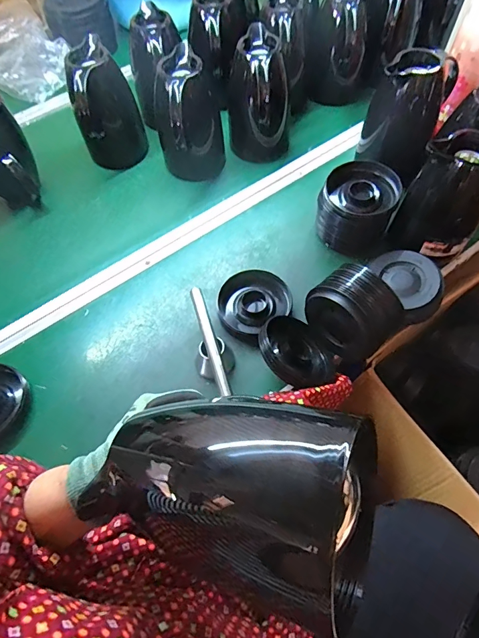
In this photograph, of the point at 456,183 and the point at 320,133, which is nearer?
the point at 456,183

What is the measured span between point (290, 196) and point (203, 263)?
23.5 centimetres

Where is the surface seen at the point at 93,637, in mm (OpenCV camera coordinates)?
(-92, 201, 243)

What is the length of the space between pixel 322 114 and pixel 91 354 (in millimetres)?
741

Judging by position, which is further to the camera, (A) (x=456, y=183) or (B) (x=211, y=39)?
(B) (x=211, y=39)

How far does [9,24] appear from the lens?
100.6cm

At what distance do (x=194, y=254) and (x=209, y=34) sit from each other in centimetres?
44.6

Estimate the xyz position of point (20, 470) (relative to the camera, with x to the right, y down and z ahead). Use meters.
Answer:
(-0.185, 0.128, 0.325)

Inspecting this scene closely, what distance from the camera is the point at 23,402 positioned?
0.60 meters

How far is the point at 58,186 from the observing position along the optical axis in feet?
2.69

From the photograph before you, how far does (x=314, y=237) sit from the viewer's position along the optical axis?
715 millimetres

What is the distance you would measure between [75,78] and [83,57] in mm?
81

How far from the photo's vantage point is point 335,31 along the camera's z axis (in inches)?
31.86

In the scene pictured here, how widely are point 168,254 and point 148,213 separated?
0.12m

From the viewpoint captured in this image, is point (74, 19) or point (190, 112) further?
point (74, 19)

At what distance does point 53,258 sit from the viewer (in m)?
0.72

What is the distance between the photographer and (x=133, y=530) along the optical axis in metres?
0.41

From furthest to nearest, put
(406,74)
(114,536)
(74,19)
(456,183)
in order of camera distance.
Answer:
(74,19) > (406,74) > (456,183) > (114,536)

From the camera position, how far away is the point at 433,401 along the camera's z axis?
2.428 ft

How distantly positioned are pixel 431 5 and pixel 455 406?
0.90 m

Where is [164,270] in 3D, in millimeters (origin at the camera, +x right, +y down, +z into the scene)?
(-138, -89, 710)

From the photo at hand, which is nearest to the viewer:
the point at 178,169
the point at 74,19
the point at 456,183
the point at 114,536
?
the point at 114,536

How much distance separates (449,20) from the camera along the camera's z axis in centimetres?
84.4
